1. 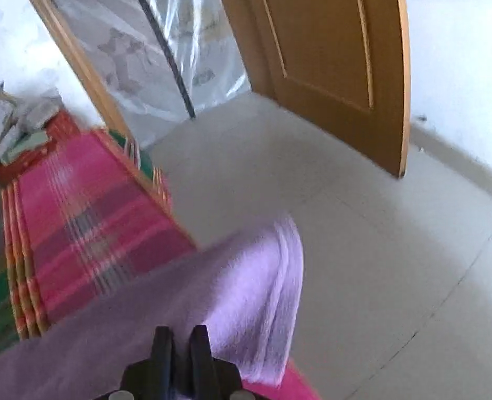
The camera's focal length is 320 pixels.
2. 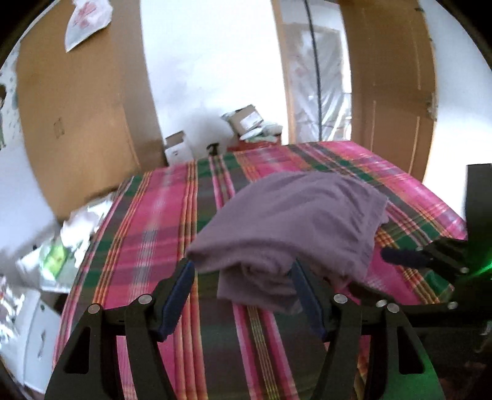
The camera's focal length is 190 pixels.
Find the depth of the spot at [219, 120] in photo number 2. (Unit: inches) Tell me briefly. Around 49.6 in.
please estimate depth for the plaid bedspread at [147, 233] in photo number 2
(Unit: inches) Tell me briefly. 11.7 in, roughly.
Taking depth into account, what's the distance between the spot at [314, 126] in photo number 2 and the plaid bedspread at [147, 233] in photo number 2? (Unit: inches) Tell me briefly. roughly 72.6 in
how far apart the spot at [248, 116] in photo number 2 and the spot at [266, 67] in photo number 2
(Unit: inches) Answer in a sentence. I'd say 16.9 in.
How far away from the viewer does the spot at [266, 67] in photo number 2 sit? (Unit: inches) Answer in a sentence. The depth is 42.2 in.
